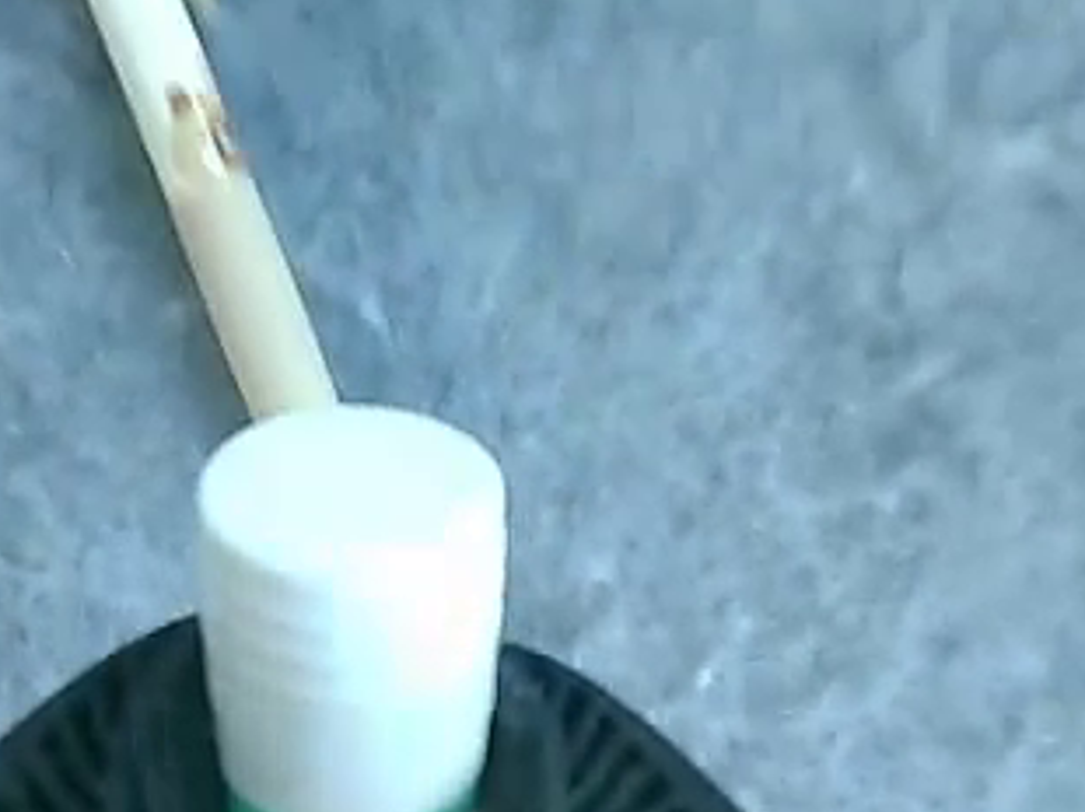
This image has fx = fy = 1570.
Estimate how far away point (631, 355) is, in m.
0.20
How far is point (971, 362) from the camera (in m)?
0.21
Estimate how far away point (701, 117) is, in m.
0.20
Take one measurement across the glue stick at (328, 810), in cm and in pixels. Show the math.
Real size ≈ 1.8 cm
Endpoints: (232, 810), (474, 810)
Size in the image = 474 − 232 = 242 px
